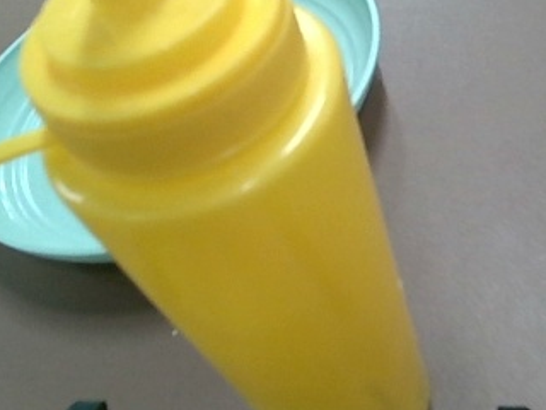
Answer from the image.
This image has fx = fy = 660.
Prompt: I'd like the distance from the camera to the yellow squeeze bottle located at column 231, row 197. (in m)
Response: 0.086 m

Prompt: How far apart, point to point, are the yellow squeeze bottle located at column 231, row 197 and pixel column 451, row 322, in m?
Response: 0.145 m

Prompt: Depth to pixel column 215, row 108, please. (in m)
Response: 0.081 m

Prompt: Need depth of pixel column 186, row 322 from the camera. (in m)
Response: 0.111 m

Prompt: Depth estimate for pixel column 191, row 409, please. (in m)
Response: 0.222 m

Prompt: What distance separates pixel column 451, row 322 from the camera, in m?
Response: 0.210 m

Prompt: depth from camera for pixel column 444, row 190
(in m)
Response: 0.243 m

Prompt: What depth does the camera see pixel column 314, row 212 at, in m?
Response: 0.096 m

